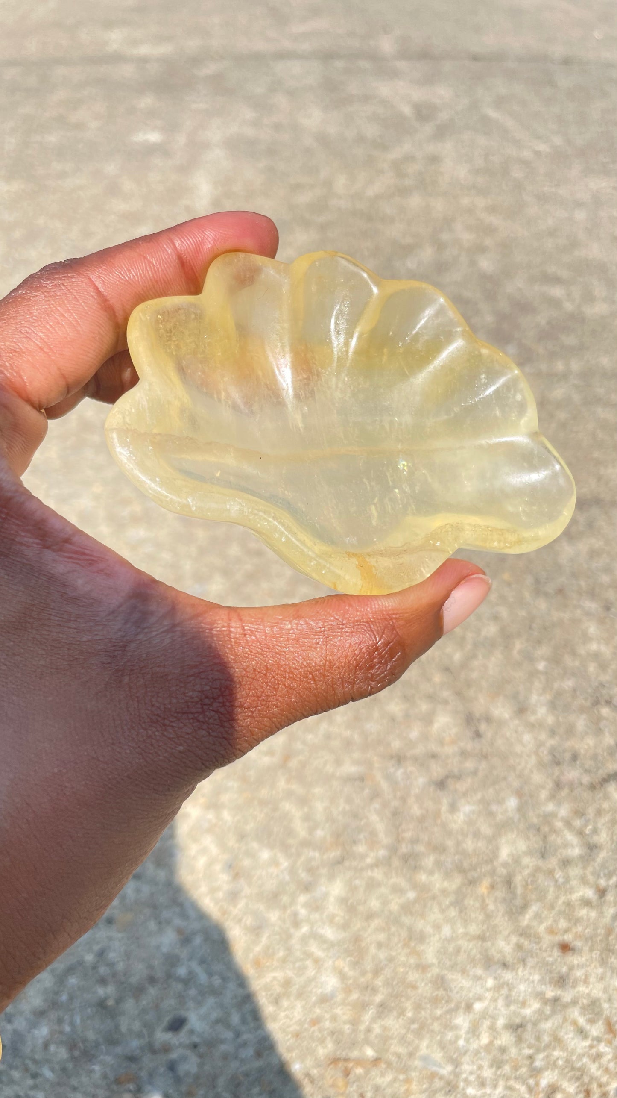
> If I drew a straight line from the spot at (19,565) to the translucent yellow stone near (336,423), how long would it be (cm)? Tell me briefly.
I'd say 8.3 cm.
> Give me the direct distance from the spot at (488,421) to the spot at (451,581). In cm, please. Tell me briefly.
It comes to 4.2 cm.
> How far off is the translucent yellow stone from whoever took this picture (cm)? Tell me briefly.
Roughly 26.2 cm.
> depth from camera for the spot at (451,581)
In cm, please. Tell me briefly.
Looks like 23.4 cm.
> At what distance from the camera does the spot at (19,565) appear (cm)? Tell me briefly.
21.2 cm or so.
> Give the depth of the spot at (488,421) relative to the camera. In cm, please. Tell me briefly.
25.5 cm from the camera.
